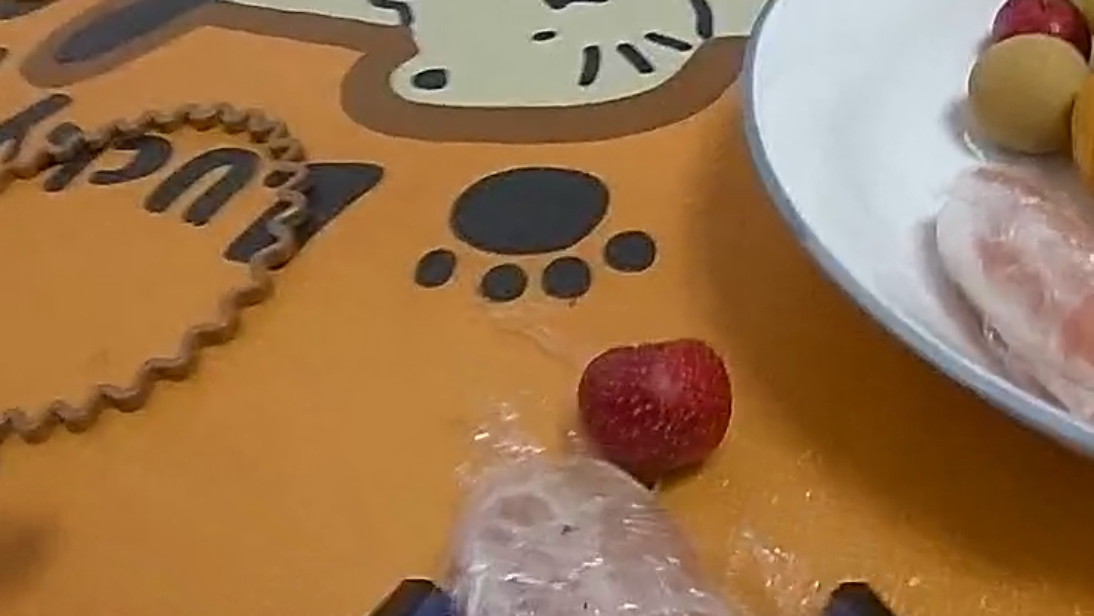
**The white bowl at 859,58 doesn't move. Which way, right or left, does the red strawberry at 653,404 need to travel in the image to reach it?
A) left
B) right**
B

**Is the width of the red strawberry at 653,404 under 4 centimetres?
A) No
B) Yes**
B

**left or right: which way does the plastic-wrapped fruit slice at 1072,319 go to reach the white bowl at 859,58?
A) right
B) left**
B

**Relative to where the red strawberry at 653,404 is in the frame, is the white bowl at 859,58 up or down?
A) up
B) down**
A

**Looking at the picture, is the plastic-wrapped fruit slice down or up from the white bowl at 859,58? Just say which.
A) down
B) up**
A

